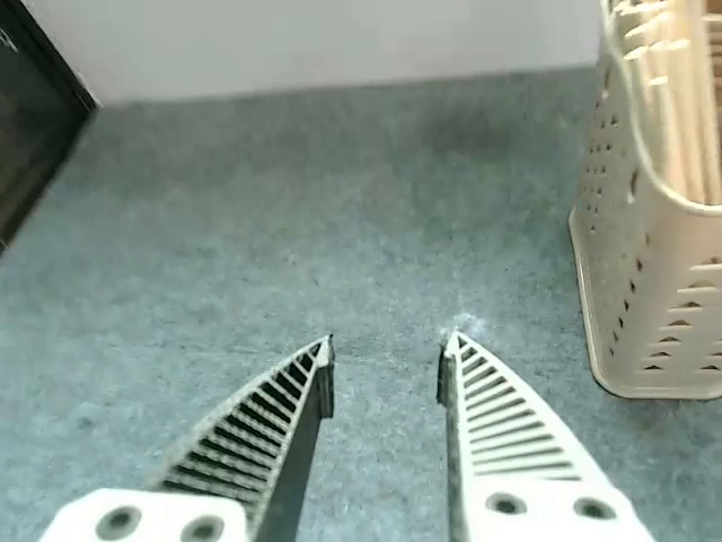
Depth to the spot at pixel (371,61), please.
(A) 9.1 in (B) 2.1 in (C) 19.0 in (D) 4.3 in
C
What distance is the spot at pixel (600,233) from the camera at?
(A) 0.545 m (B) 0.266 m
B
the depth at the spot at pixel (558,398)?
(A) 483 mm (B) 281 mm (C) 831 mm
B
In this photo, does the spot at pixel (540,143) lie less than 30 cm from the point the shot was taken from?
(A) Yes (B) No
B
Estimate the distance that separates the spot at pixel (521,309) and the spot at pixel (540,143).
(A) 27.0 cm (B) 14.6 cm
B
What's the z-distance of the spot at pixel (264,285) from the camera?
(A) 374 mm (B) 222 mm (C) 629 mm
A
